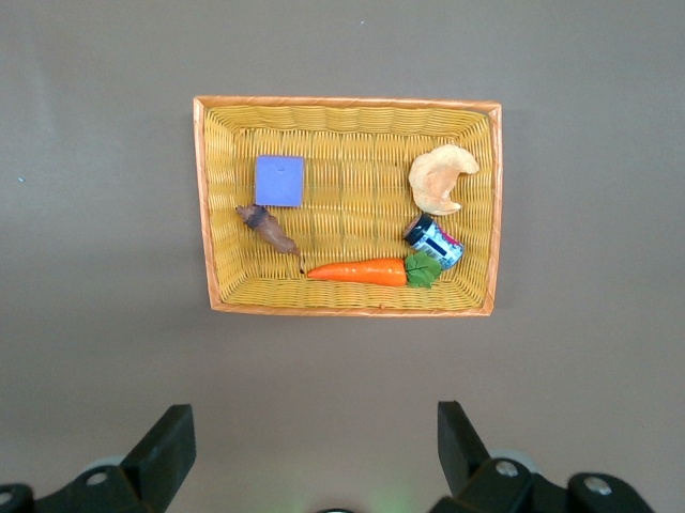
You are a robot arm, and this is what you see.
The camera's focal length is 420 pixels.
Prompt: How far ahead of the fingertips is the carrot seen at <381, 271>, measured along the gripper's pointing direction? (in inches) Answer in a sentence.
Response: Counting only the direction the gripper points, the carrot seen at <381, 271> is ahead of the jaw tips by 16.9 inches.

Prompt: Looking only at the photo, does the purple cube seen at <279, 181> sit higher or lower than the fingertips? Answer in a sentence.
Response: In the photo, the purple cube seen at <279, 181> appears higher than the fingertips.

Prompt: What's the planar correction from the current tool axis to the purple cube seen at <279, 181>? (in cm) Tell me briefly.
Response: The gripper should go 7.0 centimeters left and 11.6 centimeters up.

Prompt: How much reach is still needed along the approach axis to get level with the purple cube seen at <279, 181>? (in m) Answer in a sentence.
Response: To be level with the purple cube seen at <279, 181>, the gripper must still advance 0.390 meters.

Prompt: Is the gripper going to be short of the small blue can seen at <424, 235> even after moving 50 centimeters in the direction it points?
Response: No

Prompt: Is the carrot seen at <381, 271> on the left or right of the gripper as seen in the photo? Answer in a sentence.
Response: Relative to the gripper, the carrot seen at <381, 271> is on the right.

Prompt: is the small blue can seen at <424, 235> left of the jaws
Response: No

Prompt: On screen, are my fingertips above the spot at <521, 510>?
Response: Yes.

